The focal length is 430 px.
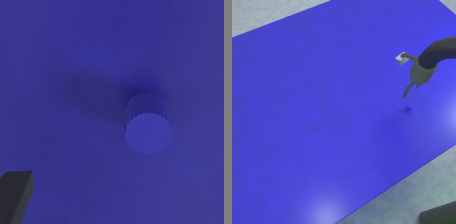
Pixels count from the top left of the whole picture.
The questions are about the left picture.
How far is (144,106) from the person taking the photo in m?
0.215

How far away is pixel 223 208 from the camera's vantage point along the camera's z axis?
0.261 meters

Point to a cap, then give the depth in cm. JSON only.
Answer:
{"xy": [147, 124], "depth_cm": 21.0}

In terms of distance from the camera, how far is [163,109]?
0.219 m

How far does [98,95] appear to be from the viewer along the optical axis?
9.15 inches
